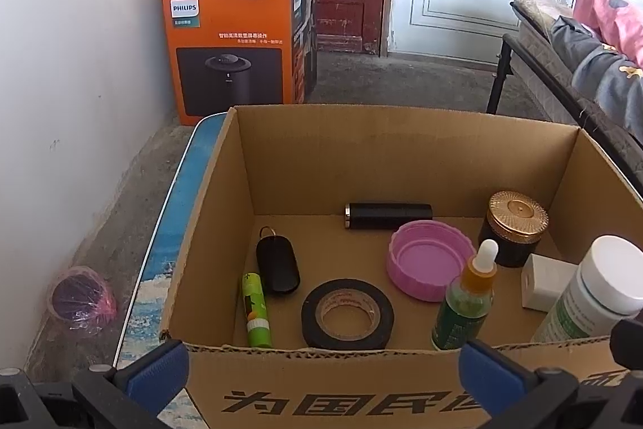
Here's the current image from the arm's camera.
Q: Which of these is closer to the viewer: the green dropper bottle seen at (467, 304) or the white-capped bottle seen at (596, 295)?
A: the white-capped bottle
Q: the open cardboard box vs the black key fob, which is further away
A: the black key fob
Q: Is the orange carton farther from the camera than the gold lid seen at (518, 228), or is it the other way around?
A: the orange carton
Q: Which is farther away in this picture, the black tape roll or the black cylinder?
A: the black cylinder
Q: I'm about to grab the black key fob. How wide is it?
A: 1.3 inches
